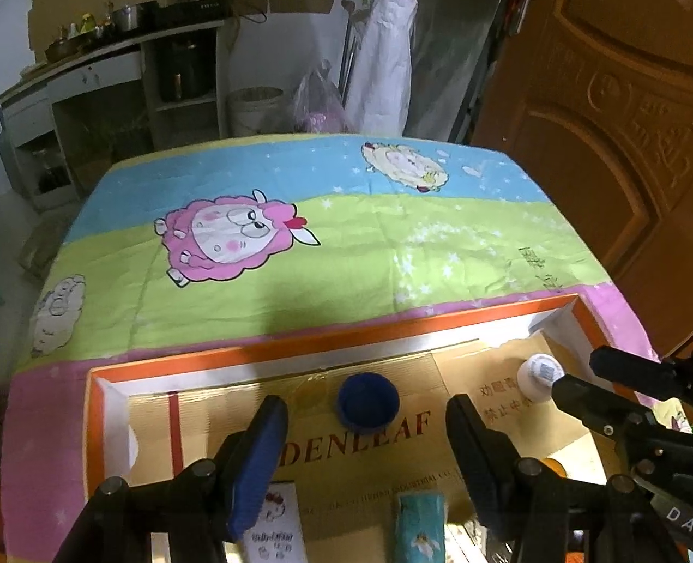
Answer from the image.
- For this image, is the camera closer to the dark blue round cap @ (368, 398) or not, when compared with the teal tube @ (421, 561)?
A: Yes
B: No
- B
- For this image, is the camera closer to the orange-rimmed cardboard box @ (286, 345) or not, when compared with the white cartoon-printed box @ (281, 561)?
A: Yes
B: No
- B
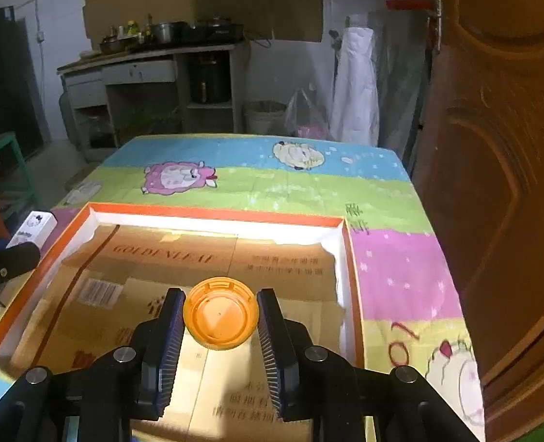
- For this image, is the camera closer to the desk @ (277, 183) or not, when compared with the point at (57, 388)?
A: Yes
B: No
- B
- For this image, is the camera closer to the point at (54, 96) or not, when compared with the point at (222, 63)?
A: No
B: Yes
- A
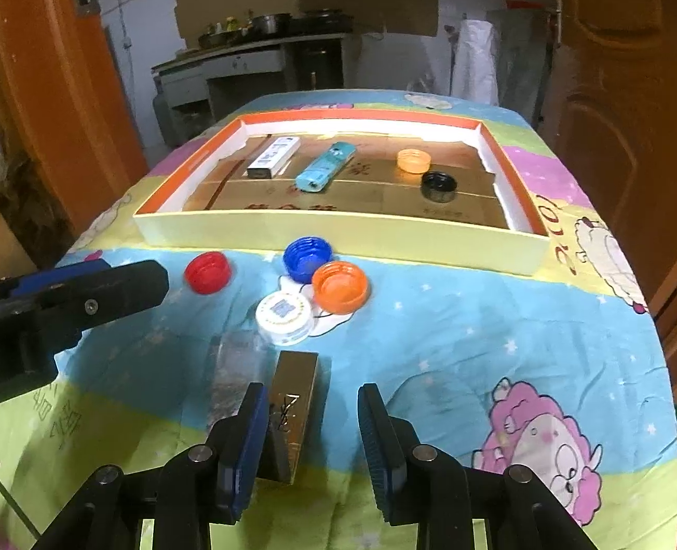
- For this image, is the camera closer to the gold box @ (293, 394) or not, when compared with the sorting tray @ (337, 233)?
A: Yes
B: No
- A
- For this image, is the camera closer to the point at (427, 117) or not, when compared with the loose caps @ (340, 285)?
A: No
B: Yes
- A
